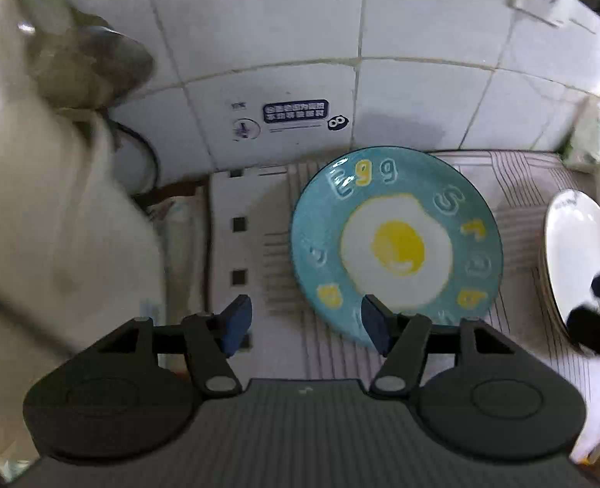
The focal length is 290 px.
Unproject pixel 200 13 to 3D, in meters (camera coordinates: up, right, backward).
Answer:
(0.150, -0.066, -0.134)

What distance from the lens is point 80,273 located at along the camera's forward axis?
111 millimetres

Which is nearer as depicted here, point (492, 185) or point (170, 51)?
point (170, 51)

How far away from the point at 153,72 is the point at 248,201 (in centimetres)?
14.7

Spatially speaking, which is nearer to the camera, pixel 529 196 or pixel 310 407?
pixel 310 407

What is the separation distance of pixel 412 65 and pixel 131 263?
268 millimetres

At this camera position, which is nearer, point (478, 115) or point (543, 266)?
point (543, 266)

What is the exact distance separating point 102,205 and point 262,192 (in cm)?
15.5

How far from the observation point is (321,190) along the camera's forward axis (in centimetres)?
25.2

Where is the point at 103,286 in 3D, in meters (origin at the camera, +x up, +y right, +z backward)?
(-0.025, -0.111, -0.134)

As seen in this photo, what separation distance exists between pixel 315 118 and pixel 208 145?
0.340 feet

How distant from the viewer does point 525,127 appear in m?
0.260

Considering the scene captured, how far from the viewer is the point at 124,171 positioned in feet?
0.756

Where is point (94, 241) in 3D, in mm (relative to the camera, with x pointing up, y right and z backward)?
(0, -113, -129)

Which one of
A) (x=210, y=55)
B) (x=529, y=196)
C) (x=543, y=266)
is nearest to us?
(x=210, y=55)

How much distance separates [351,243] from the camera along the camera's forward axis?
9.96 inches

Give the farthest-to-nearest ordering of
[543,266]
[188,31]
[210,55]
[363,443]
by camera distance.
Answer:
[543,266], [210,55], [188,31], [363,443]

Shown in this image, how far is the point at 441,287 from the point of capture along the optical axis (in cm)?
23.5

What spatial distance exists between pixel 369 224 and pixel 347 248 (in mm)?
32

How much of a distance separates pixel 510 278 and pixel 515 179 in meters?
0.136

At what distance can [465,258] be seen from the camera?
0.776ft

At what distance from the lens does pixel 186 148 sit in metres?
0.250

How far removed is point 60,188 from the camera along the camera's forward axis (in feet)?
0.338
